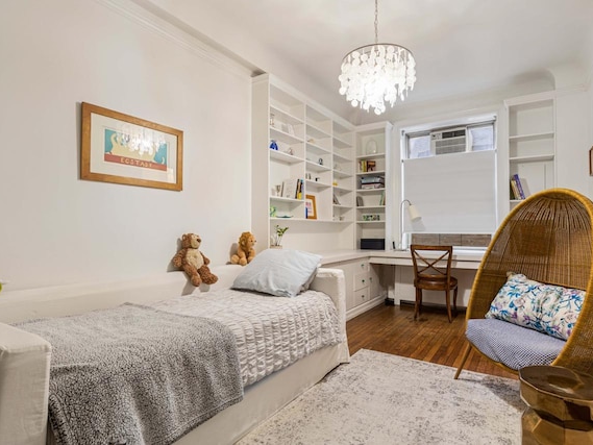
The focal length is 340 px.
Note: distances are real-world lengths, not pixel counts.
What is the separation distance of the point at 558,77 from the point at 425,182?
172cm

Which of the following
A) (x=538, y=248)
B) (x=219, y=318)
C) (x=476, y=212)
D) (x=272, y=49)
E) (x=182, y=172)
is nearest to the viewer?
(x=219, y=318)

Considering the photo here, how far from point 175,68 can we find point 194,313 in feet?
6.11

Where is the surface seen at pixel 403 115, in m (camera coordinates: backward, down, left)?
(-4.64, -1.47, -1.48)

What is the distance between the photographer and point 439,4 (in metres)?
2.55

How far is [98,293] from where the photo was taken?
1926mm

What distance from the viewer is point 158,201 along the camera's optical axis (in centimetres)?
248

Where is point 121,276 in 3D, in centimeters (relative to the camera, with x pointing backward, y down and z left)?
(-225, 35, 113)

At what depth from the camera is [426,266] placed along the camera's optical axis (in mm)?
3811

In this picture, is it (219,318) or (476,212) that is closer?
(219,318)

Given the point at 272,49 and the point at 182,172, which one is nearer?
the point at 182,172

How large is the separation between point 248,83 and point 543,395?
10.8 feet

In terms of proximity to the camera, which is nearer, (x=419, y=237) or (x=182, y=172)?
(x=182, y=172)

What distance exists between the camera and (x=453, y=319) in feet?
12.0

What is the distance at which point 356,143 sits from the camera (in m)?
4.83

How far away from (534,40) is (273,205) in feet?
9.39

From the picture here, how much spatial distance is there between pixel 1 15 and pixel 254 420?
2403 mm

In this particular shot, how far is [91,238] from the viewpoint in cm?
210

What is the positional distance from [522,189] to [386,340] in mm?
2415

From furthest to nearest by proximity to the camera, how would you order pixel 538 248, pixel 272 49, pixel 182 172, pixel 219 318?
pixel 272 49 > pixel 182 172 > pixel 538 248 > pixel 219 318

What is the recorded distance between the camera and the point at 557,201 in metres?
2.12

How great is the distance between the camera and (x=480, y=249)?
399 cm

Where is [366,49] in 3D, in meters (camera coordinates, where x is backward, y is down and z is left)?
(-2.29, -1.17, -0.47)
